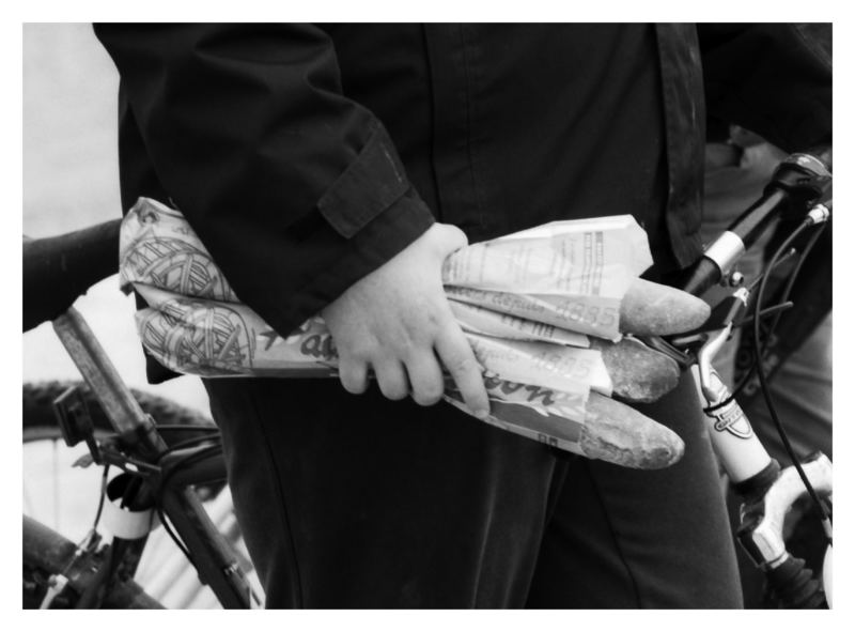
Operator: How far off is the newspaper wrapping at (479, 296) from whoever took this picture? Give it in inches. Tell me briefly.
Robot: About 44.7 inches.
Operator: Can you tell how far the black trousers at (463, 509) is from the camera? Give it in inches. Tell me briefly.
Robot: Roughly 48.4 inches.
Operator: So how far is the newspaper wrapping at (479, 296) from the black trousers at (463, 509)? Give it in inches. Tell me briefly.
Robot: Around 7.3 inches, point to point.
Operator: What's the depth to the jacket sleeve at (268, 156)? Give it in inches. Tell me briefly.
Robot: Somewhere near 42.9 inches.
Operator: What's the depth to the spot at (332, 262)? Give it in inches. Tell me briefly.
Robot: About 43.4 inches from the camera.
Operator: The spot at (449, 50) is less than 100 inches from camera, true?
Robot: Yes
